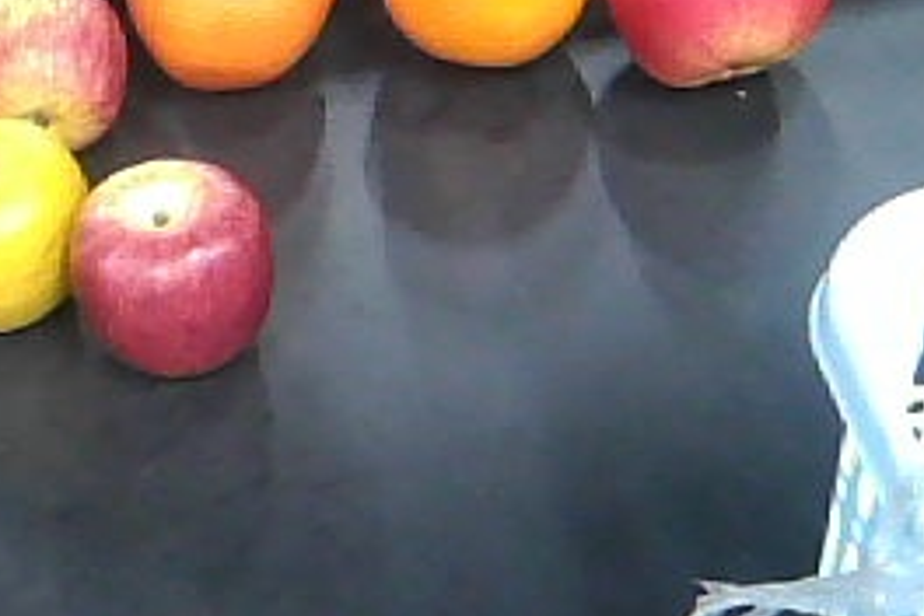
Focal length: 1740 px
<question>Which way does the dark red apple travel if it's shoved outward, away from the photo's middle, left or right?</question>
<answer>left</answer>
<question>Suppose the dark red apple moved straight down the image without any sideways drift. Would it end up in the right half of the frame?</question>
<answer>no</answer>
